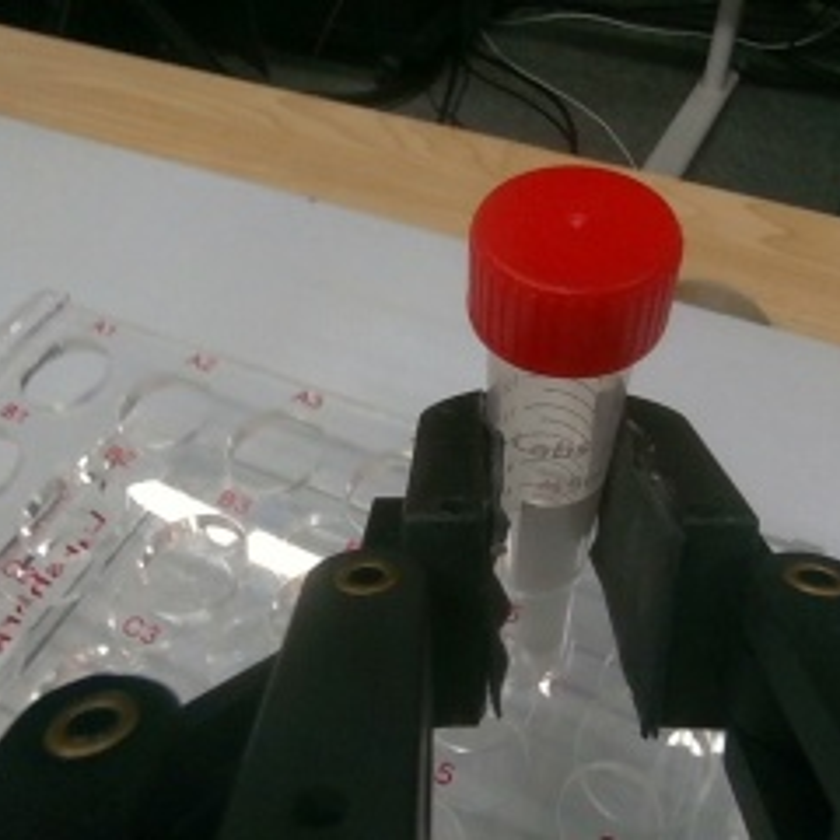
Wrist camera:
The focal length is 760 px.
Prompt: How wide is the red cap seen at (579, 239), so I know how far to open the claw? (Unit: cm)
Response: Roughly 1.6 cm

